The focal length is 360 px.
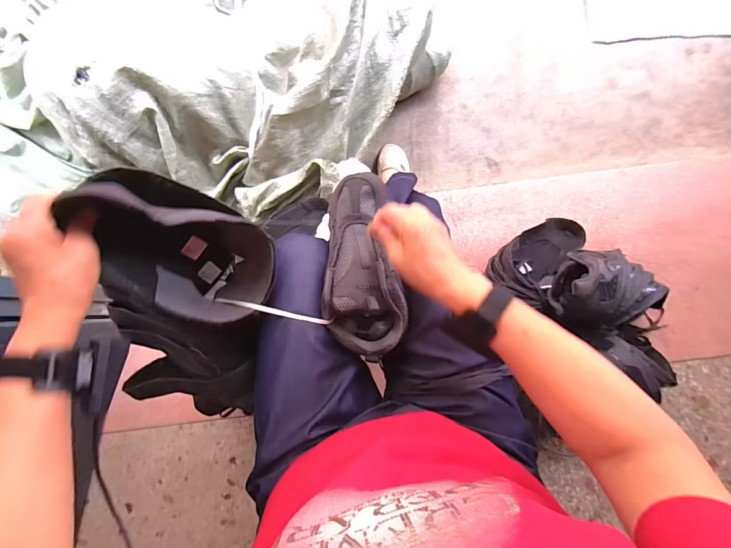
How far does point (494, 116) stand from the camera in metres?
0.999

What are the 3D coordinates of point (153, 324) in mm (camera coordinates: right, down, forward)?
(-309, 74, 525)

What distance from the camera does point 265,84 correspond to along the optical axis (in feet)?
2.832

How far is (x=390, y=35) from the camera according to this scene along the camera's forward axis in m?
0.763

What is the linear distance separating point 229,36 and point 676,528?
106.4 centimetres

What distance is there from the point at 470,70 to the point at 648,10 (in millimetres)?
552

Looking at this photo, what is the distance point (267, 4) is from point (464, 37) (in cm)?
55.0

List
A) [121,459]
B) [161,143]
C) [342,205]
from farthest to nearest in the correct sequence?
[121,459] → [161,143] → [342,205]

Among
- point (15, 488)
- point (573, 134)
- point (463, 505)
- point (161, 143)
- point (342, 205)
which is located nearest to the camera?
point (463, 505)

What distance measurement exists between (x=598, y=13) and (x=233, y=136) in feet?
3.619

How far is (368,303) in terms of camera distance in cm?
43.6

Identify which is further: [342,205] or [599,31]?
[599,31]

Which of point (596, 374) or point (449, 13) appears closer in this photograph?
point (596, 374)

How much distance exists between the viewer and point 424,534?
7.57 inches

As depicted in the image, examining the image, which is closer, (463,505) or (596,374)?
(463,505)

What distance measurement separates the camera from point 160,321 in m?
0.517

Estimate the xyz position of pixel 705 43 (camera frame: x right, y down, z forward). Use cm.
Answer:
(94.0, -63.9, 100.2)

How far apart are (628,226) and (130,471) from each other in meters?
1.393

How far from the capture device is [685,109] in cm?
100.5

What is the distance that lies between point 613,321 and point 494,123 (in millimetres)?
594

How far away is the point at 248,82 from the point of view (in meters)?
0.825

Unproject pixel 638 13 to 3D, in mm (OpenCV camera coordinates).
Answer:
(786, -752, 1040)

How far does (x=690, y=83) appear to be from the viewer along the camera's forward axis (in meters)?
0.999
